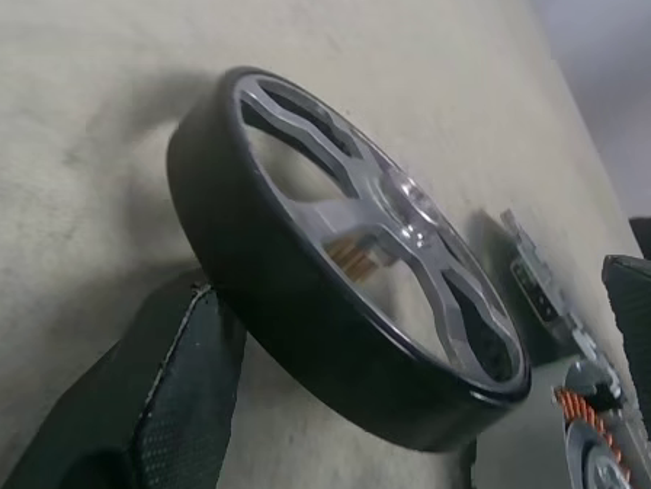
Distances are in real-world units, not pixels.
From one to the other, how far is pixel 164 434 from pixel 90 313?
26mm

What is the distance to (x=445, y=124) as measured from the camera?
23.4cm

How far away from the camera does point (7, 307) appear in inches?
3.02

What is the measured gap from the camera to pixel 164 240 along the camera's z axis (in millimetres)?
98

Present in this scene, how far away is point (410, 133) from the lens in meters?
0.206

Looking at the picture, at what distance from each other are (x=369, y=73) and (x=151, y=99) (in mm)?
105

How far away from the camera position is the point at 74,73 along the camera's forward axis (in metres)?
0.101

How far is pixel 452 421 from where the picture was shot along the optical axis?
0.088 meters

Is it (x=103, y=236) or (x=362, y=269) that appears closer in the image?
(x=103, y=236)

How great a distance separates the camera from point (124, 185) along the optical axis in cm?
9.8

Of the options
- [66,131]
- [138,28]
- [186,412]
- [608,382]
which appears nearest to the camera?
[186,412]

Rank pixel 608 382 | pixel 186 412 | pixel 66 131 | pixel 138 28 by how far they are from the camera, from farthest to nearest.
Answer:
1. pixel 608 382
2. pixel 138 28
3. pixel 66 131
4. pixel 186 412

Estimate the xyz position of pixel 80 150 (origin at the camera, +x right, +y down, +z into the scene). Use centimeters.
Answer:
(-4.0, -1.5, 9.6)

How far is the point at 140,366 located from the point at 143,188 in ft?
0.135

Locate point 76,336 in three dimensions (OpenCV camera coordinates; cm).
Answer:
(-3.4, 1.3, 8.1)

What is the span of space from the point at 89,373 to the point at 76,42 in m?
0.064

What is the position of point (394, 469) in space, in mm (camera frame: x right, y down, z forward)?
(14, 45, 116)

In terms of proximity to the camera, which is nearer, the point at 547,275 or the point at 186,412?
the point at 186,412

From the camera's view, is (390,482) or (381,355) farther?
(390,482)

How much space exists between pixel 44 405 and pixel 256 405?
1.30 inches

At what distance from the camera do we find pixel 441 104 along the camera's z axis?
0.240m

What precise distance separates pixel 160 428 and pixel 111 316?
0.086 ft

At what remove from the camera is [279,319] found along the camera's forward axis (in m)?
0.081
